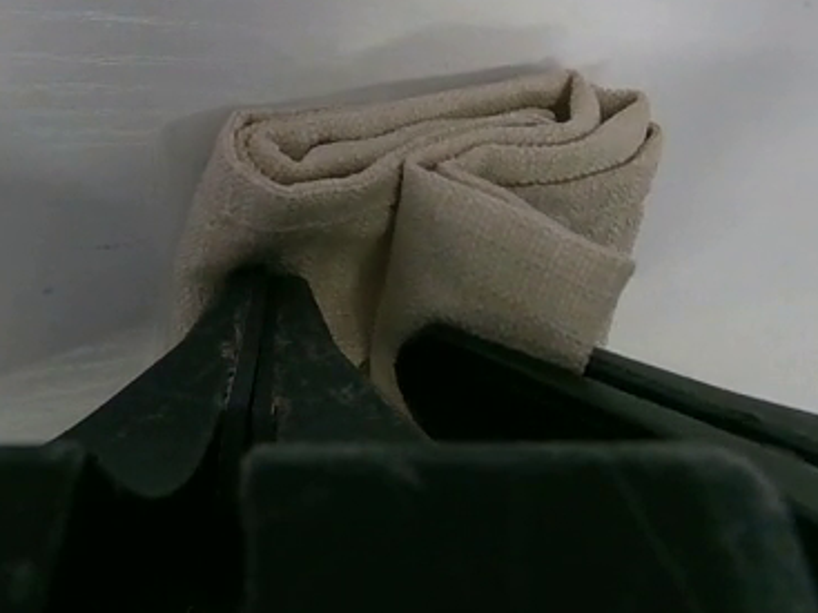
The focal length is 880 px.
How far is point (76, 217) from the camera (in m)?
0.132
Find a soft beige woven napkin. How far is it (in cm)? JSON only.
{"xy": [471, 208], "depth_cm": 12.8}
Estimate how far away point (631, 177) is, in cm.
15.2
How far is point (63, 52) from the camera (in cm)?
12.0
